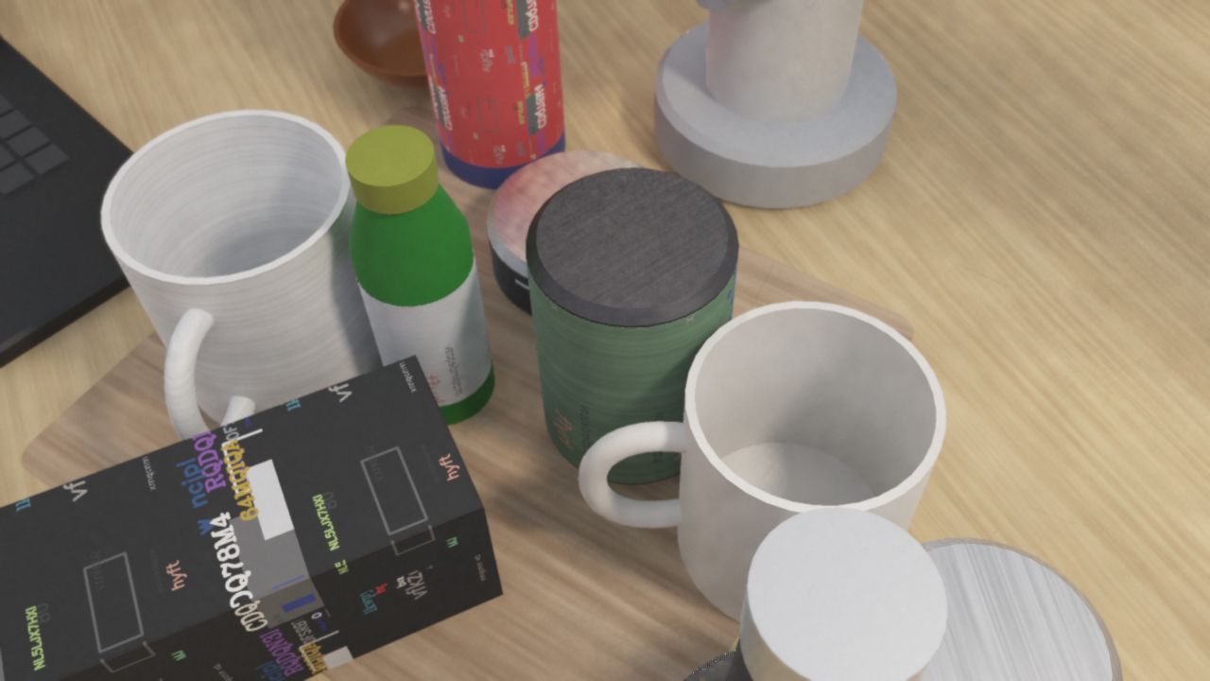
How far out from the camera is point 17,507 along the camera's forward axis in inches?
14.40

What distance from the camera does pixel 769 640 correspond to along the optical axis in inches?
6.44

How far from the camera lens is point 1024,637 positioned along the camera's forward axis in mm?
276

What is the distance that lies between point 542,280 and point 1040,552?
22.0 centimetres

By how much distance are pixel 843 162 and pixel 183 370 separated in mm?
306

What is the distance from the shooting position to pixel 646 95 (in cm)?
59.1

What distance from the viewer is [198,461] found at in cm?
37.5

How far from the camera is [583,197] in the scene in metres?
0.390

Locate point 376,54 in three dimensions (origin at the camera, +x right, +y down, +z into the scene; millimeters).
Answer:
(-126, -157, 607)

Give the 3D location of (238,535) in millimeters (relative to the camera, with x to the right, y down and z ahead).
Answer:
(-119, 63, 357)

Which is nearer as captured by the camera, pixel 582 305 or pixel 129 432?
pixel 582 305

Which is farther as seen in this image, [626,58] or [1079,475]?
[626,58]

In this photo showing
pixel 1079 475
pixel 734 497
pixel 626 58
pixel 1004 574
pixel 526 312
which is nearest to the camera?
pixel 1004 574

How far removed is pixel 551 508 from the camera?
43.9cm

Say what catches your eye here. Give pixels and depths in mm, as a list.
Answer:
- bottle (418,268): 389 mm
- can (626,305): 360 mm

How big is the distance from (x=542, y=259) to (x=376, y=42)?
295mm

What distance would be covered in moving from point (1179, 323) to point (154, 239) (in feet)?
1.445

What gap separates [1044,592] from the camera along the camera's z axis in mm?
283
